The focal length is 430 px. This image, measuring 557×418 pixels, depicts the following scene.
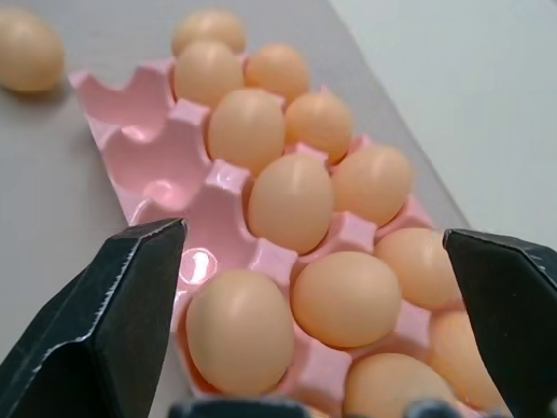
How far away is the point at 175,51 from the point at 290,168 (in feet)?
0.424

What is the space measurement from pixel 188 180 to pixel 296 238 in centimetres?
6.2

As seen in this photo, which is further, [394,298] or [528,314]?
[394,298]

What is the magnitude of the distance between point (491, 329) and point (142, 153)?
0.569ft

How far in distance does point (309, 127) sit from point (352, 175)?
3.5 centimetres

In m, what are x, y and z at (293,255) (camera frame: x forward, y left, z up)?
(0.178, -0.006, -0.019)

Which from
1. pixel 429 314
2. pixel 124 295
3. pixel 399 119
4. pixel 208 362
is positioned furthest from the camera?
pixel 399 119

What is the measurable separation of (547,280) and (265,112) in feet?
0.537

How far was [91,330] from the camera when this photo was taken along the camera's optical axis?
0.189 ft

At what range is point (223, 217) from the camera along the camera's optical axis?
18.5 centimetres

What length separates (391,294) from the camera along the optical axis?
0.168 metres

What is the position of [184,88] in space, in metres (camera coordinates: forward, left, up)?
(0.225, 0.049, 0.063)

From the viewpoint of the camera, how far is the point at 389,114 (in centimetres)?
32.1

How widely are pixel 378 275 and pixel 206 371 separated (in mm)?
74

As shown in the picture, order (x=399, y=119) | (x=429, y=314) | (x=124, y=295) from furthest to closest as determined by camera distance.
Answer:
(x=399, y=119)
(x=429, y=314)
(x=124, y=295)

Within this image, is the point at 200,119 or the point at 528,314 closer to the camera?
the point at 528,314

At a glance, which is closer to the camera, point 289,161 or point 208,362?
point 208,362

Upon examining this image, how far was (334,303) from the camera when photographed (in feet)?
0.530

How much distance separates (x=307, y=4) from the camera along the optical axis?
391mm

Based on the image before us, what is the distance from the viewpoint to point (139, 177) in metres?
0.204

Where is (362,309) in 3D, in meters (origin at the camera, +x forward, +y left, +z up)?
(0.161, -0.032, -0.038)

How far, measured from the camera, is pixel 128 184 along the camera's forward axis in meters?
0.199

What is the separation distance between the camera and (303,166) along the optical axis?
19.3cm
